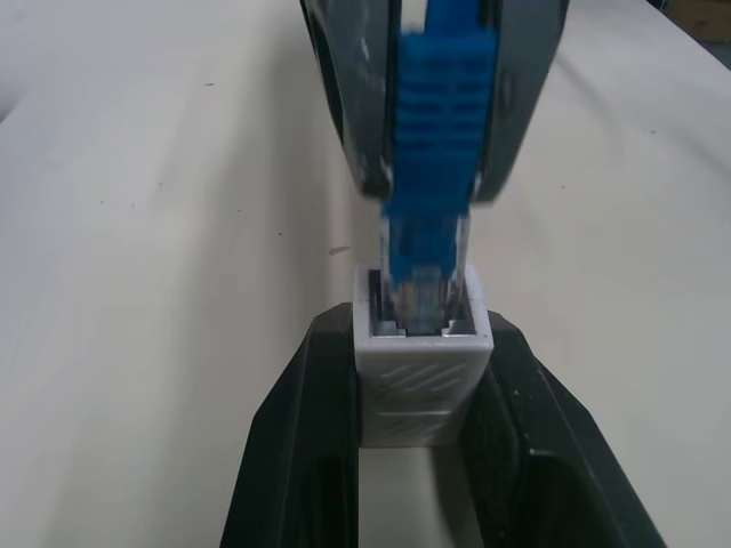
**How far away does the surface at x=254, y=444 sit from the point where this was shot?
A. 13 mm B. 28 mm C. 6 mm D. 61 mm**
D.

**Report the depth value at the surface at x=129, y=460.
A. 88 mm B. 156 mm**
A.

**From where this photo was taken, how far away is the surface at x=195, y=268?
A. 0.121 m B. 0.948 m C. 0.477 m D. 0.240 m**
A.

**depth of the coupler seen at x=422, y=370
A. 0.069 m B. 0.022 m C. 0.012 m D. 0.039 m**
A.

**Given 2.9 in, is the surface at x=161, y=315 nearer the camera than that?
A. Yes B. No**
B.

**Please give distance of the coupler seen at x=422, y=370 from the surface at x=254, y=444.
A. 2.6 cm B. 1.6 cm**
A.

